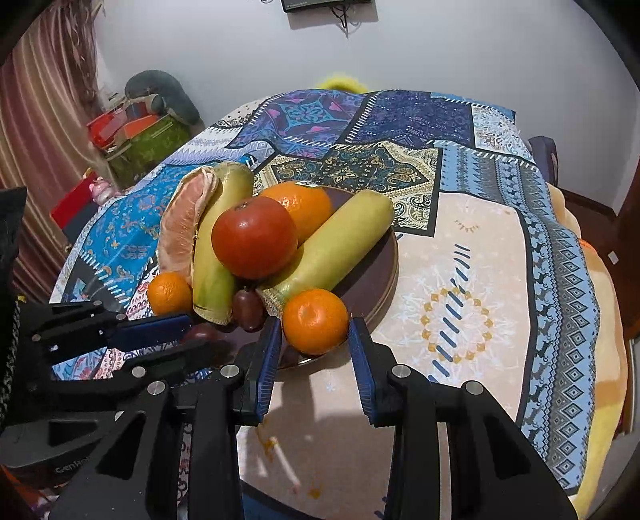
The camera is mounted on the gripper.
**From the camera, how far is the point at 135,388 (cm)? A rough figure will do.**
About 7 centimetres.

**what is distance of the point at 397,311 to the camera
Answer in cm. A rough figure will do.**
About 15 centimetres.

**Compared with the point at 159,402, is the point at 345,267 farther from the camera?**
Yes.

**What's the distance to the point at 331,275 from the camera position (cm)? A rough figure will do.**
About 15 centimetres.

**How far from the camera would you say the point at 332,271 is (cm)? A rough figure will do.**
About 15 centimetres.

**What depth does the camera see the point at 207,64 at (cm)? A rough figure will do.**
About 95 centimetres.

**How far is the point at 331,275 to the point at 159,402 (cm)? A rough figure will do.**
About 12 centimetres.

